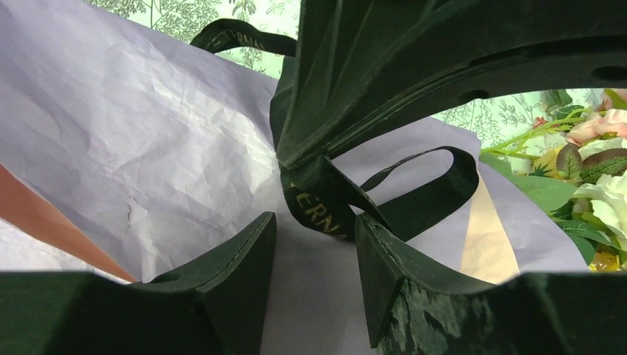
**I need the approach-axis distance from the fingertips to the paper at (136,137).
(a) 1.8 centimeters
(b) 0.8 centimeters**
(a) 1.8 centimeters

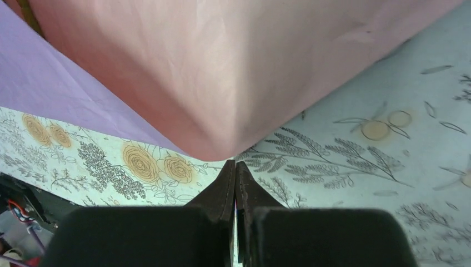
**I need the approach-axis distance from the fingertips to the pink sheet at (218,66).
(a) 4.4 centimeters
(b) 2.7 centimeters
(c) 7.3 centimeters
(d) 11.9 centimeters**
(b) 2.7 centimeters

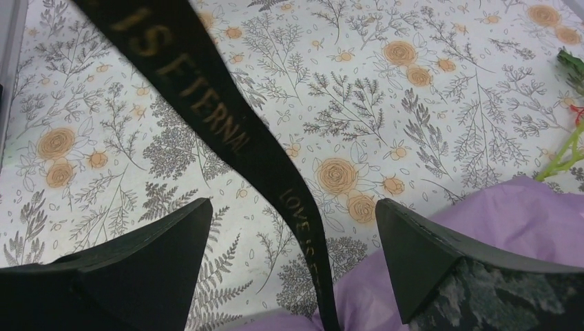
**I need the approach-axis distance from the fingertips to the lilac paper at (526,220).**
2.4 centimeters

